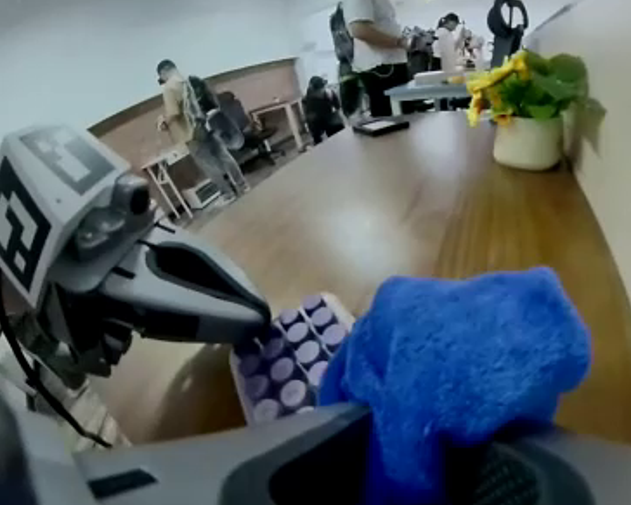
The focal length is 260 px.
straight-line distance the blue cloth at 463,334 to the surface at 513,132	369mm
the blue cloth at 463,334 depth estimate	79mm
point-to-point distance the surface at 293,94–the surface at 572,255	5426mm
the surface at 222,77 to the surface at 579,228 straight line	4654mm
